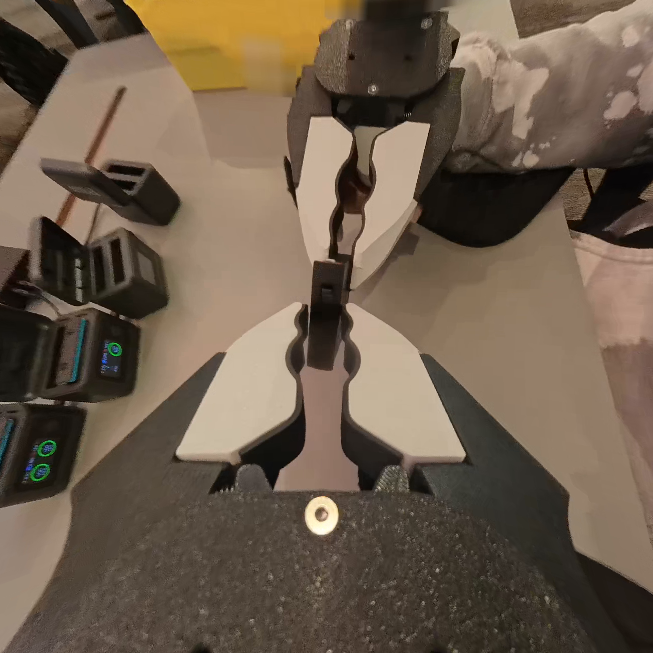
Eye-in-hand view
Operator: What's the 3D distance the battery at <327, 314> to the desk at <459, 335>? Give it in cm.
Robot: 14.6
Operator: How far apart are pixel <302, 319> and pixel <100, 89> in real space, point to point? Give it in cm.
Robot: 66.0
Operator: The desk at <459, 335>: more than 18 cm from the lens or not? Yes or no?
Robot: yes
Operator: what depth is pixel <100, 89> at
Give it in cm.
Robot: 47.4
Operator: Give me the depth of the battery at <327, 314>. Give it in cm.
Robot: 13.1
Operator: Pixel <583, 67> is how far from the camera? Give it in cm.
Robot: 20.4
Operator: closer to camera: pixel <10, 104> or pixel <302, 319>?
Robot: pixel <302, 319>
